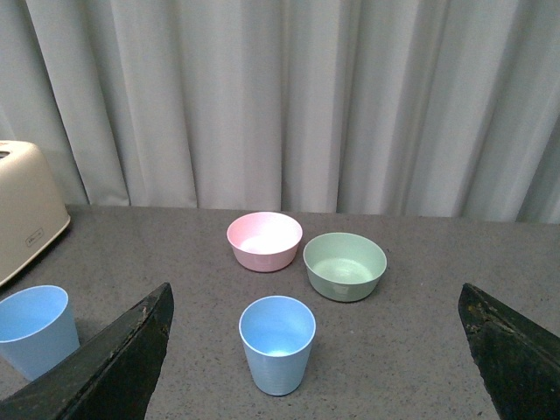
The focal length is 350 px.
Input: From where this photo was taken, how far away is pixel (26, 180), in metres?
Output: about 0.529 meters
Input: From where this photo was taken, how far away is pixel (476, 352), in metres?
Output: about 0.091 meters
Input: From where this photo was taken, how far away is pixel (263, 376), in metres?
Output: about 0.343 meters
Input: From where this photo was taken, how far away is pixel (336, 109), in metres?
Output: about 0.597 meters
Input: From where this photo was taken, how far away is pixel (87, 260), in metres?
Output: about 0.567 meters
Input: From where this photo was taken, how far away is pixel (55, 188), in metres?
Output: about 0.594 meters
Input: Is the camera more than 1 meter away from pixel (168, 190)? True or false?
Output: false
